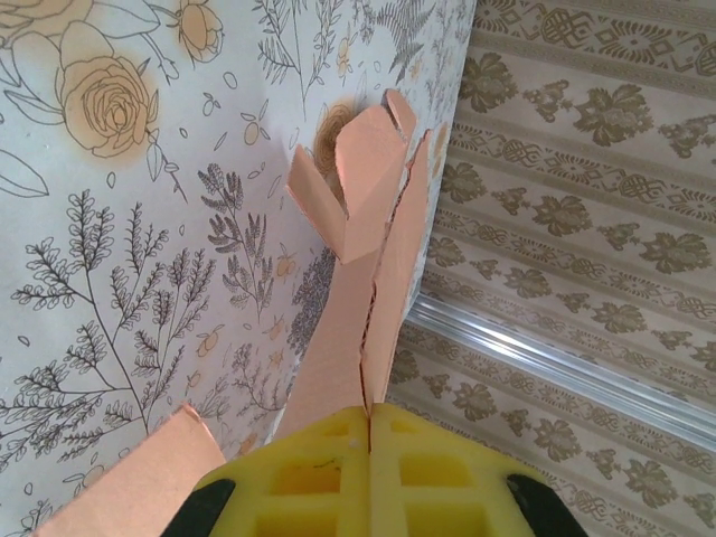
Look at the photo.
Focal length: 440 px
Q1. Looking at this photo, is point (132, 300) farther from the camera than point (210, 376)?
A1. no

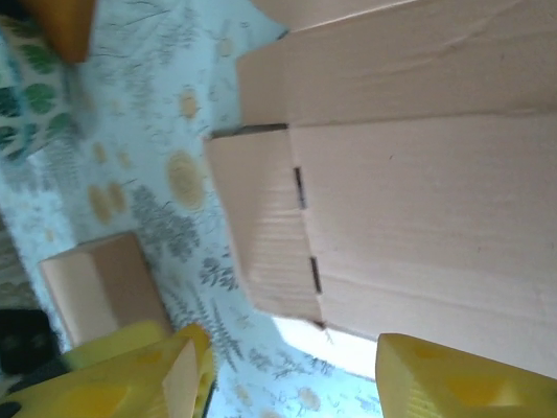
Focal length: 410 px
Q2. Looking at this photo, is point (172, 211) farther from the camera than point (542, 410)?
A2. yes

